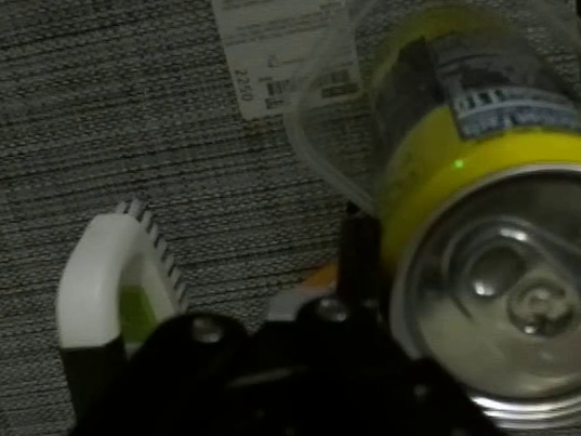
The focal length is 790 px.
[INFO] the spot at pixel (x=198, y=51) camera depth: 11.2 inches
[INFO] estimated depth of the can at (x=509, y=175): 5.3 inches
[INFO] the spot at pixel (x=453, y=306) vs the spot at pixel (x=288, y=157) nearer camera: The spot at pixel (x=453, y=306)
[INFO] line length the can at (x=509, y=175) to the spot at pixel (x=44, y=275): 9.5 inches
